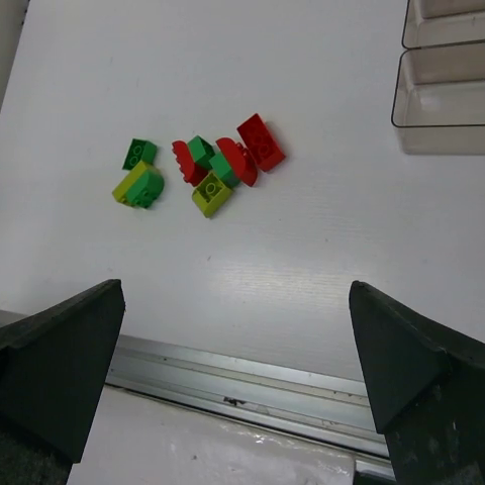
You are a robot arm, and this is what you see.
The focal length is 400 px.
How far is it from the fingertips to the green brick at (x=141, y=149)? Roughly 445 millimetres
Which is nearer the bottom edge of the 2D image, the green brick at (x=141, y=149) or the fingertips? The fingertips
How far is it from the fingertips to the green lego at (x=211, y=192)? Roughly 341 millimetres
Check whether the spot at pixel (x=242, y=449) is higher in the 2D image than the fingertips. No
